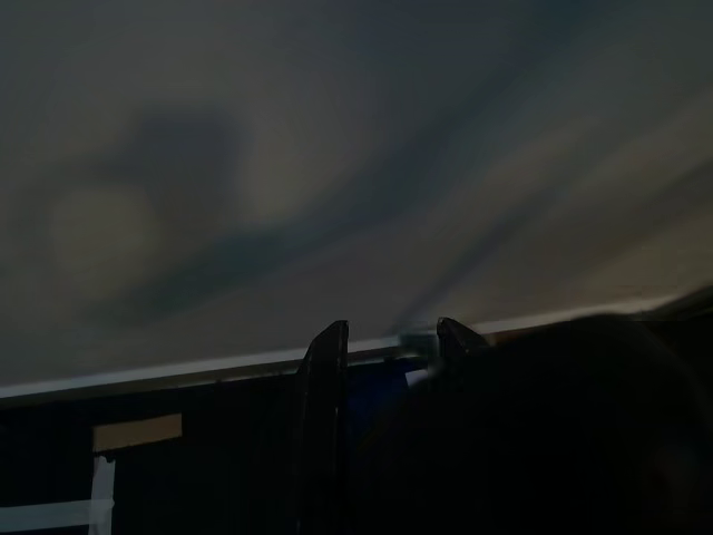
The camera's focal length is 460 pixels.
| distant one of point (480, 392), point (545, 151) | point (545, 151) |
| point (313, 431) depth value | 7.9 centimeters |
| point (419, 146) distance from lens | 23.9 centimeters |
